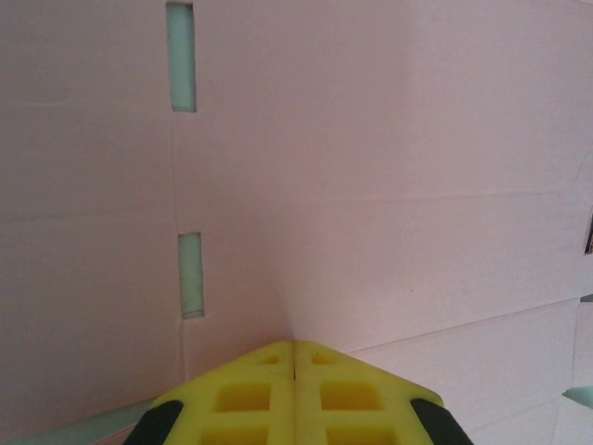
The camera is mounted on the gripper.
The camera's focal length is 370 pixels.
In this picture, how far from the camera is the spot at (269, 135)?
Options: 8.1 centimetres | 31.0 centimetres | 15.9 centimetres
8.1 centimetres
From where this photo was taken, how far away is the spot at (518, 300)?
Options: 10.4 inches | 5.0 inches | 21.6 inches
5.0 inches
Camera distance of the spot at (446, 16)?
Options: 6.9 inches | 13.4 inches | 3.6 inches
3.6 inches
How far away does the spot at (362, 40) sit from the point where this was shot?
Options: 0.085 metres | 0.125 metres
0.085 metres
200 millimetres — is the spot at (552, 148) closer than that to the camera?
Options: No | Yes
Yes
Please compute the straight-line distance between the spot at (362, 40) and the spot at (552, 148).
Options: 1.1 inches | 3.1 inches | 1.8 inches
3.1 inches
